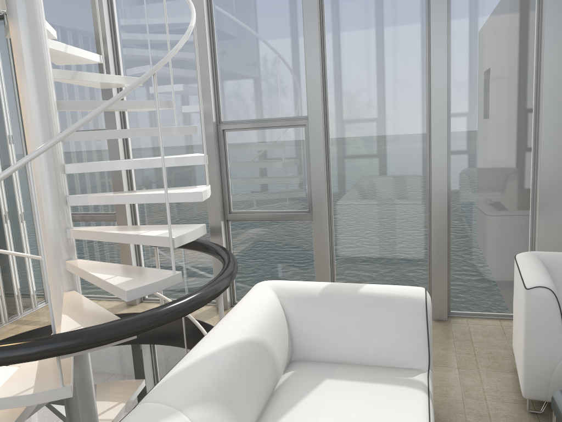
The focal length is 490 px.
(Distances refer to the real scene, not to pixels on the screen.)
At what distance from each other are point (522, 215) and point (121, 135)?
2.92 m

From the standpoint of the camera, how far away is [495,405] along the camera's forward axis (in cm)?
264

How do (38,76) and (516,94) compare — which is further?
(516,94)

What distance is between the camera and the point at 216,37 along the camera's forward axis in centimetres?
399

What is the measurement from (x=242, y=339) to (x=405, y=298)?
2.85ft

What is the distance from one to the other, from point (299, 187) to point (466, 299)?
1591 mm

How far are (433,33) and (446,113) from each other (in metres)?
0.57

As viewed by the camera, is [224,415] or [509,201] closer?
[224,415]

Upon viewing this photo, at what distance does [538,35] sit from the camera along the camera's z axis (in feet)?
11.0

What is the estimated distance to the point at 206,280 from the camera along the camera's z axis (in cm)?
442

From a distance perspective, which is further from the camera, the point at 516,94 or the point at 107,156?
the point at 107,156

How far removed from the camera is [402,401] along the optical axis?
6.74 ft

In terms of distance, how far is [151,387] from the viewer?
15.6 ft

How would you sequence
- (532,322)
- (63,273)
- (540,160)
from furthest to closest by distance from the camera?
1. (540,160)
2. (63,273)
3. (532,322)

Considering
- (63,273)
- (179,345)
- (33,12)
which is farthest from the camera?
(179,345)

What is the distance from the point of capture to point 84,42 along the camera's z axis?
432 cm

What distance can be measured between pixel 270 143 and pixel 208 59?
84 cm

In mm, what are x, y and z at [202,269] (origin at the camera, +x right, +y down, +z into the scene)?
(-708, 529, 4408)

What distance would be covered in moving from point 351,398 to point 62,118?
3.75 metres

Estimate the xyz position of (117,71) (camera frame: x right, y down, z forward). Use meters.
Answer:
(-1.43, -1.22, 4.26)

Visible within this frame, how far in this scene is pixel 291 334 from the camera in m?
2.52

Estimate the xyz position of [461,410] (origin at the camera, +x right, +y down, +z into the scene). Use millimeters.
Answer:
(970, 1070, 2611)

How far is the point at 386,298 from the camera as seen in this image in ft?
7.96
